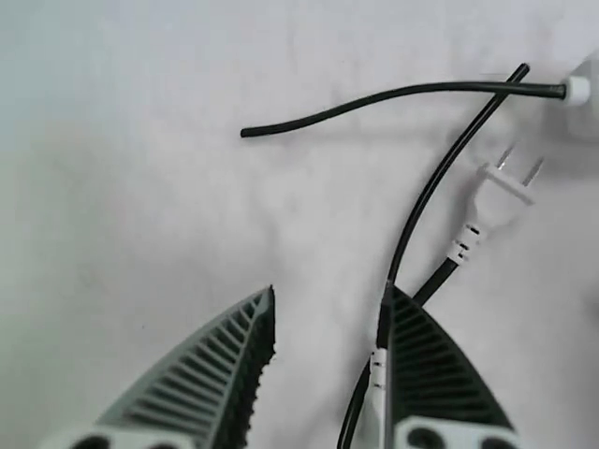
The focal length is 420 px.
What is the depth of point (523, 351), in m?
0.162
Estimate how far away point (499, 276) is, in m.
0.167
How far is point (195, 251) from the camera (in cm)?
18.9
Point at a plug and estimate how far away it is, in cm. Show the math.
Pixel: (500, 198)
Edge pixels: (469, 199), (518, 217)
Apparent span = √((518 - 469)² + (217 - 199)²) = 52 px
Actual span ≈ 2.0 cm
Distance = focal length × actual span / apparent span = 420 × 2.0 / 52 = 16.2 cm
